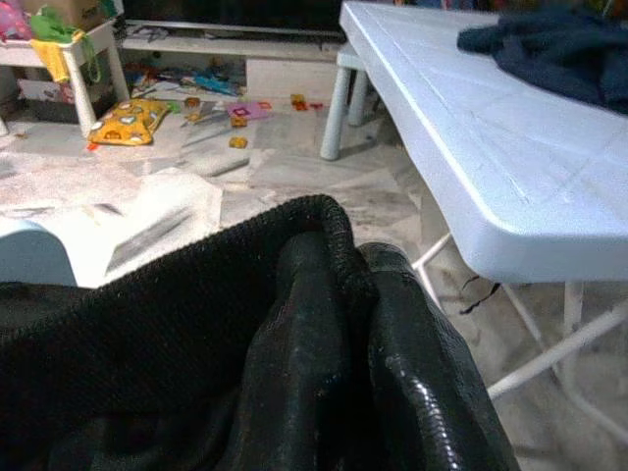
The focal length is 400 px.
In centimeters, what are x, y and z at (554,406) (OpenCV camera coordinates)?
(56.6, 40.7, 93.5)

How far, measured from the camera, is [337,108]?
159.8 centimetres

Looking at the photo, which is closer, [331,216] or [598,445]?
[331,216]

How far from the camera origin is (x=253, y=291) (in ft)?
0.315

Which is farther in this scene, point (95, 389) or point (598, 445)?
point (598, 445)

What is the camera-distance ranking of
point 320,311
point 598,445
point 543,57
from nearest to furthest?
point 320,311
point 543,57
point 598,445

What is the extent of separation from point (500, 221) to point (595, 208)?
2.72 inches

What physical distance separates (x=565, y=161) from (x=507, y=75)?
224mm

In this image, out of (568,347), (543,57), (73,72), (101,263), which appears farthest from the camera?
(73,72)

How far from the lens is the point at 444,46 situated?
23.00 inches

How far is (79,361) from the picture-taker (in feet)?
0.323

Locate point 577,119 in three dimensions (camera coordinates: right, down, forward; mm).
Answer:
(255, -113, 385)

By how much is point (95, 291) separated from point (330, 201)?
0.193 feet

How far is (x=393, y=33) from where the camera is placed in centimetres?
63.3

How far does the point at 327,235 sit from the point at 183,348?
0.156 feet

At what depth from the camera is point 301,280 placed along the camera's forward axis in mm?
73

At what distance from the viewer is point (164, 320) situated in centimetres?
9.5

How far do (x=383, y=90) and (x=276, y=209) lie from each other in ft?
1.506

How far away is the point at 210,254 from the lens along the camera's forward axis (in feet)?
0.302

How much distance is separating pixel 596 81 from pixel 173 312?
19.50 inches

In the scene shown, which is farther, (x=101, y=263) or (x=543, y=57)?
(x=101, y=263)

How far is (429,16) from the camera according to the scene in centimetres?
79.4

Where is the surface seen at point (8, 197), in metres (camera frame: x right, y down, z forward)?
(-1.061, -0.129, 1.359)
